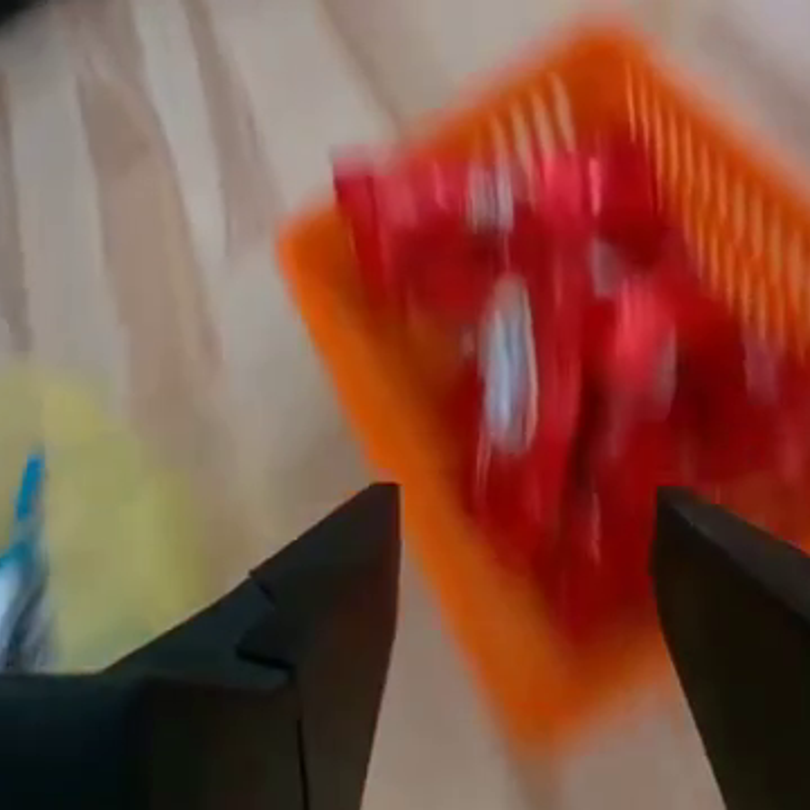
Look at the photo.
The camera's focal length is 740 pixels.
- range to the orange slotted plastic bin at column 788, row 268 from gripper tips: 10 cm
